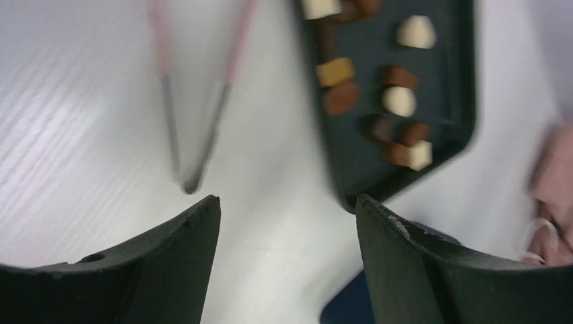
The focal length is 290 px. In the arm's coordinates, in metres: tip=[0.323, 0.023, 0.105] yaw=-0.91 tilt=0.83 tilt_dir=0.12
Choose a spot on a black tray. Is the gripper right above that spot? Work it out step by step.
Black tray: pixel (365, 175)
Going straight down, the gripper lands at: (226, 165)
Error right in the image ≈ 0.152 m
Error up in the image ≈ -0.027 m
Image right, in the arm's axes = (cos(yaw), sin(yaw)) = (cos(-0.91), sin(-0.91)) = (0.614, -0.790)
Image up, in the arm's axes = (-sin(yaw), cos(yaw)) = (0.790, 0.614)
Move = error right × image right + error up × image up = 0.152 × (0.614, -0.790) + (-0.027) × (0.790, 0.614) = (0.072, -0.137) m
New position = tip + move = (0.323, 0.023) + (0.072, -0.137) = (0.395, -0.114) m
Distance to move = √(0.072² + (-0.137)²) = 0.155 m
Lined up (within 0.02 m)? 0.155 ≥ 0.02, so no
